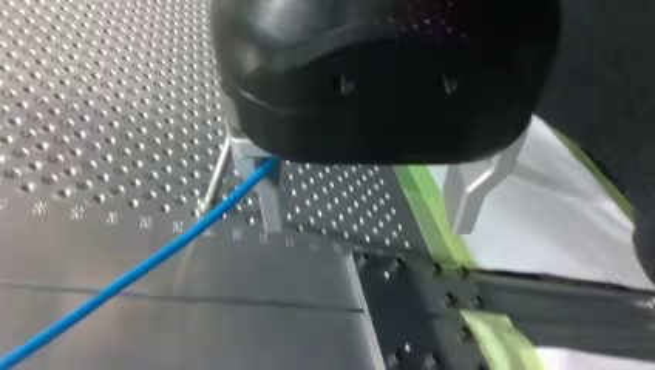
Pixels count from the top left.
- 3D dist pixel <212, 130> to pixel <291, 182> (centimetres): 8
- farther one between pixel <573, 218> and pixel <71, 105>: pixel <573, 218>
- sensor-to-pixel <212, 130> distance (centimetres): 40
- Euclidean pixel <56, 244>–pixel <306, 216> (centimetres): 17
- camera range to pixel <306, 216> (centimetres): 38
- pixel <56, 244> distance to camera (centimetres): 27
